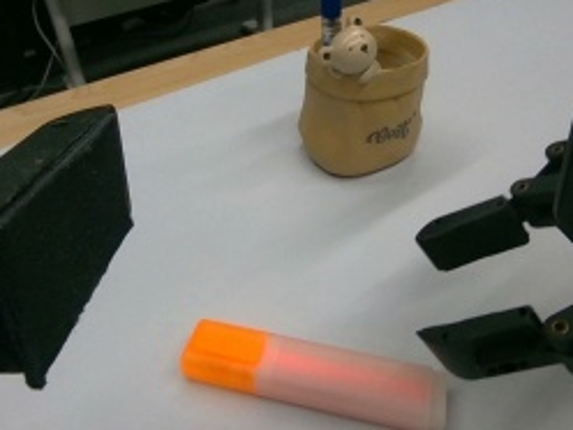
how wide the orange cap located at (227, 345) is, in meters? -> The orange cap located at (227, 345) is roughly 0.032 meters across.
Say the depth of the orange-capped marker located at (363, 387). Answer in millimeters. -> The orange-capped marker located at (363, 387) has a depth from the camera of 209 millimeters.
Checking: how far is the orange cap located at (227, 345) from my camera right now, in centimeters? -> The range from the camera to the orange cap located at (227, 345) is 22.2 centimeters.
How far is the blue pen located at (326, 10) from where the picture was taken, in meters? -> The blue pen located at (326, 10) appears at a camera distance of 0.289 meters.
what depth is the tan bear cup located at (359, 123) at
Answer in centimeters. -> The tan bear cup located at (359, 123) appears at a camera distance of 31.3 centimeters.
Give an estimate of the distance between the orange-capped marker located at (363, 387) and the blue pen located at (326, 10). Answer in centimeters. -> The straight-line distance between the orange-capped marker located at (363, 387) and the blue pen located at (326, 10) is 19.7 centimeters.
